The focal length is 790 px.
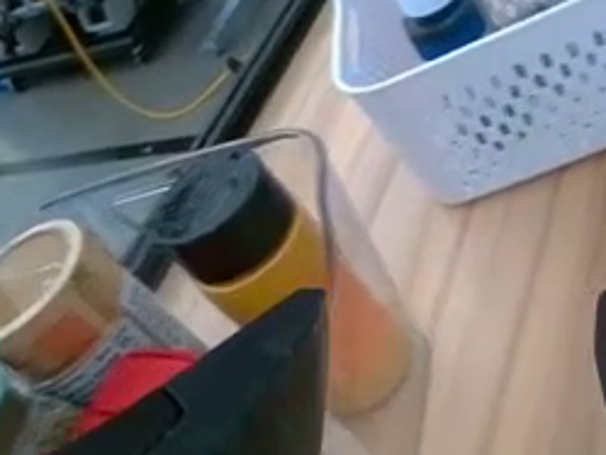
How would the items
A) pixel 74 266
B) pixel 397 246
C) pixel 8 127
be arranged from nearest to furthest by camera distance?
pixel 74 266 < pixel 397 246 < pixel 8 127

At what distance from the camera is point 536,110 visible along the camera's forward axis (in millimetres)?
325

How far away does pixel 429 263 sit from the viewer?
1.178ft

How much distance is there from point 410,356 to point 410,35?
141mm

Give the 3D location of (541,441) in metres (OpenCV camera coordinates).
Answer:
(0.084, 0.075, 0.272)

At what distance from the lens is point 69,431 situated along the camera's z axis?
0.913ft

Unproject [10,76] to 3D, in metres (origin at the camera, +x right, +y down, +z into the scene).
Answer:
(-1.201, -0.632, 3.414)

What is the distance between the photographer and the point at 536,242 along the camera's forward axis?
0.333 metres

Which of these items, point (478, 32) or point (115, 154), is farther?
point (115, 154)

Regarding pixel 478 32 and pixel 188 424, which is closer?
pixel 188 424

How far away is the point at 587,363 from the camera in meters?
0.282

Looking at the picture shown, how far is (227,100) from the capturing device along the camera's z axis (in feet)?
1.738

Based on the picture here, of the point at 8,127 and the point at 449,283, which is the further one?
the point at 8,127

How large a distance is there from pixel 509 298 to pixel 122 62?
2.941 m

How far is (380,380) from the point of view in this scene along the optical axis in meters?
0.314

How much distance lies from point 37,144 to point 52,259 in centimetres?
284.7

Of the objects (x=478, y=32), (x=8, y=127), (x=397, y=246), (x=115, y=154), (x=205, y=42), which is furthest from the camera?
(x=8, y=127)

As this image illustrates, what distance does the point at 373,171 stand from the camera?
0.425m

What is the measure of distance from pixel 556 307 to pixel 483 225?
0.064 meters

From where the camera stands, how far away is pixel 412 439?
0.303 metres

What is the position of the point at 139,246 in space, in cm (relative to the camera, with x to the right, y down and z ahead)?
(-9.0, 1.1, 46.0)

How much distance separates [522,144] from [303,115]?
19.3 centimetres

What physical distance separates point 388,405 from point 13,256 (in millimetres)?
155
